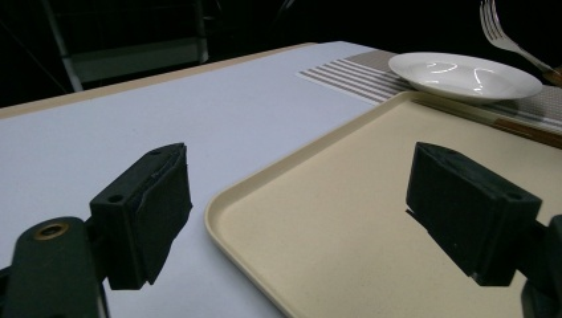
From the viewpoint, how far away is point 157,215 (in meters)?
0.08

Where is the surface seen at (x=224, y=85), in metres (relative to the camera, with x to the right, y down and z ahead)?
(-0.090, -0.118, 0.461)

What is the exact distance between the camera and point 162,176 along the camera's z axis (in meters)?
0.08

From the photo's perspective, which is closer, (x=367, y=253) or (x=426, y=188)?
(x=426, y=188)

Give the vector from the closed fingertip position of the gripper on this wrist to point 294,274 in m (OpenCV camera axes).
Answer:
(-0.001, 0.073, 0.075)

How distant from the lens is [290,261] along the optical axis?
19.4cm

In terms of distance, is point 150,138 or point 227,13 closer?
point 150,138

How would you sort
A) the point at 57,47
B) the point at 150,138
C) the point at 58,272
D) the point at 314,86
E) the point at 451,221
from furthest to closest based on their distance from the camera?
1. the point at 57,47
2. the point at 314,86
3. the point at 150,138
4. the point at 451,221
5. the point at 58,272

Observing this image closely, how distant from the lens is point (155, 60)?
1.67m

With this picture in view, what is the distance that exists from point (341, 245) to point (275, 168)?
0.09m

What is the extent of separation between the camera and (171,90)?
1.435 ft

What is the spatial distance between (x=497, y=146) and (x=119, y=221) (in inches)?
15.27

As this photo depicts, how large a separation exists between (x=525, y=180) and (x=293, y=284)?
256 millimetres

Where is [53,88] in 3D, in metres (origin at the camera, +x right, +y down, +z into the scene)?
(-1.268, -0.398, 1.592)

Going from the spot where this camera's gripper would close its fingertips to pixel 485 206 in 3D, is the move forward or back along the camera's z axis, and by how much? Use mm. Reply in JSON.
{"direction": "back", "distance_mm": 41}

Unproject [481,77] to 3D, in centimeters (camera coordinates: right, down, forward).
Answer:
(33.8, -13.8, 47.9)

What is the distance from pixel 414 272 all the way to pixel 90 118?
15.21 inches

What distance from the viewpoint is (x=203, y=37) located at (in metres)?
1.77

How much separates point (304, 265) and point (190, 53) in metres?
1.81

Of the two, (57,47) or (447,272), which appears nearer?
(447,272)

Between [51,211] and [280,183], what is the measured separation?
0.19 metres

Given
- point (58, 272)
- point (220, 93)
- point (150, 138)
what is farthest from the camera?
point (220, 93)

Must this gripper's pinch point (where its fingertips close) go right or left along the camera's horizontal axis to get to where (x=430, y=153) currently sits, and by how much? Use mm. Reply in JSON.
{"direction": "right", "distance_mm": 38}

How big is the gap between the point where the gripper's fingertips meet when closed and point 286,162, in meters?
0.16

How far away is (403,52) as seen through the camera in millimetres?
734

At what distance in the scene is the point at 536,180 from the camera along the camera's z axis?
10.94 inches

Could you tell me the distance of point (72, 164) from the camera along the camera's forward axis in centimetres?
27.8
